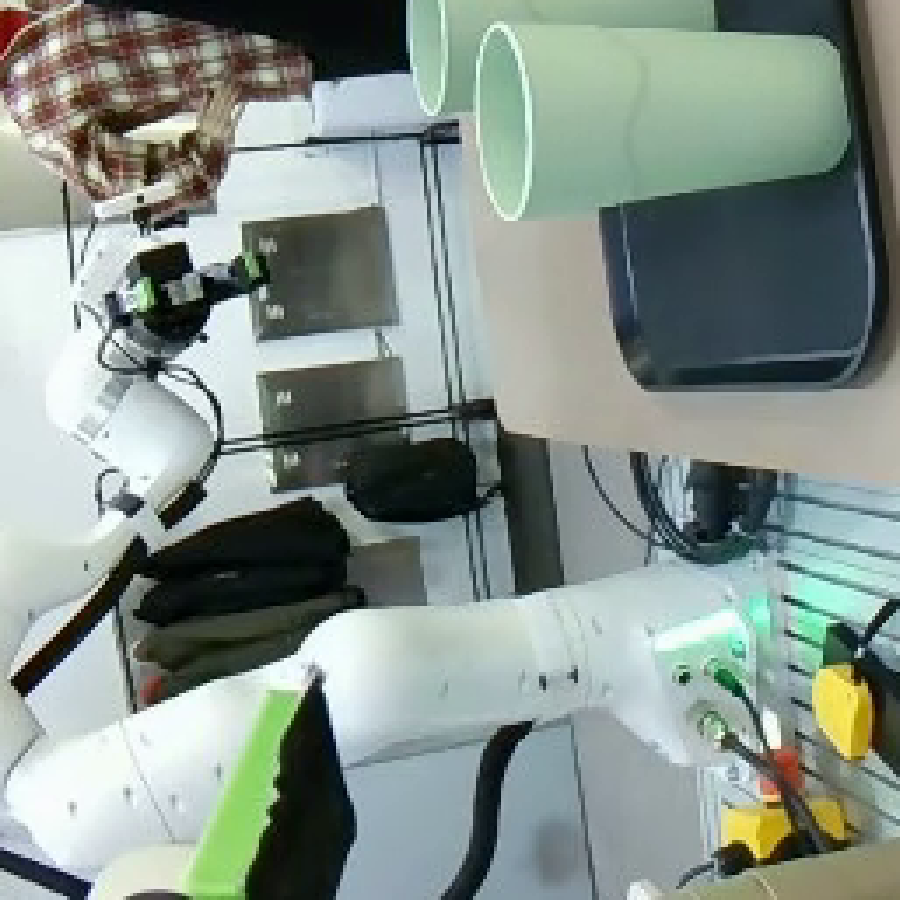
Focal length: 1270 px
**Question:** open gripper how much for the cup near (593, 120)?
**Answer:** Approx. 7.2 centimeters

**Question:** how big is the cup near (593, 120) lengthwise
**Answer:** Approx. 17.1 centimeters

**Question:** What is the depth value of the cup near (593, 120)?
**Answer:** Approx. 51.3 centimeters

